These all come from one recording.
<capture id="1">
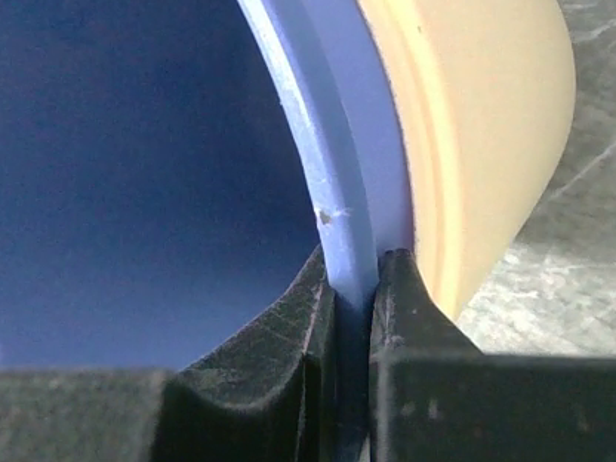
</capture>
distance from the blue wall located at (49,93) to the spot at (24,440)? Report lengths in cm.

27.2

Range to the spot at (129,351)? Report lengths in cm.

27.7

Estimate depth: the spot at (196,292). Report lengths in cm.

29.2

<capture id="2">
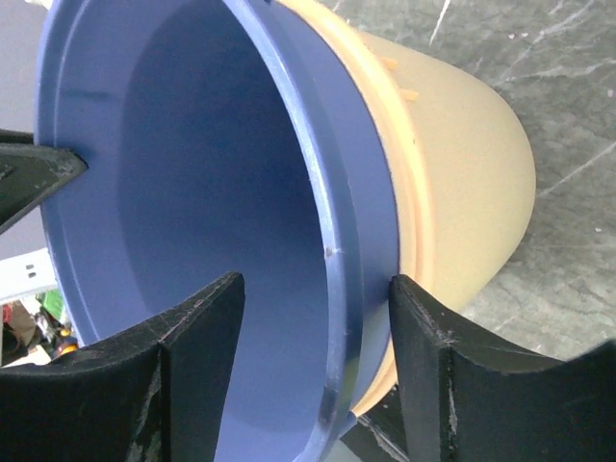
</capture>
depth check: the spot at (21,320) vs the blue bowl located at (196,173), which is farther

spot at (21,320)

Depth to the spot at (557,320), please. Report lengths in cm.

35.3

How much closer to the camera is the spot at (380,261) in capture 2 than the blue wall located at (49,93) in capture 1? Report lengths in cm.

14.4

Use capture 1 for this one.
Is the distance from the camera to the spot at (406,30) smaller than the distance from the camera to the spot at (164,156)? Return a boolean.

True

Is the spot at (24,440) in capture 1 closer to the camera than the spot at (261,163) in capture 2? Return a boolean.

True

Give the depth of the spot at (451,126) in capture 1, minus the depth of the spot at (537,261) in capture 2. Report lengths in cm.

-22.2

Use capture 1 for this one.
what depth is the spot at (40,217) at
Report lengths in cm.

28.7

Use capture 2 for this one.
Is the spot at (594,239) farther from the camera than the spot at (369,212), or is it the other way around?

spot at (594,239)

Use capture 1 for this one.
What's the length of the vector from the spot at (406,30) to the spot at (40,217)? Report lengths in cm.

20.9

